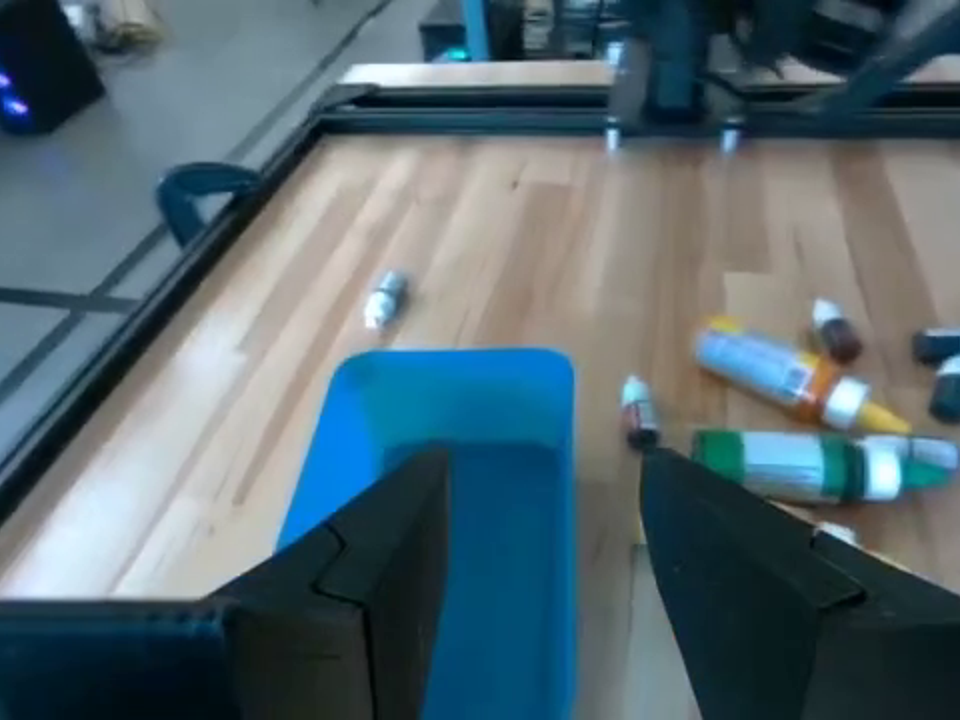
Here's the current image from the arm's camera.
How far must the fingertips go to be at the green bottle @ (x=809, y=469)?
A: 95.2 centimetres B: 60.9 centimetres C: 24.9 centimetres D: 38.9 centimetres
Answer: C
distance from camera to the blue tub @ (x=481, y=401)?
A: 17.6 centimetres B: 36.1 centimetres
Answer: B
How much farther forward along the approach axis is the yellow bottle @ (x=783, y=373) than the fingertips?
A: 49.6 centimetres B: 101.1 centimetres C: 24.4 centimetres D: 205.9 centimetres
Answer: C
Is the closest approach of the TCP's axis to the blue tub @ (x=481, y=401) within 5 centimetres?
A: Yes B: No
Answer: B
Relative to the gripper, is the yellow bottle @ (x=783, y=373) on the left?
A: Yes B: No
Answer: B
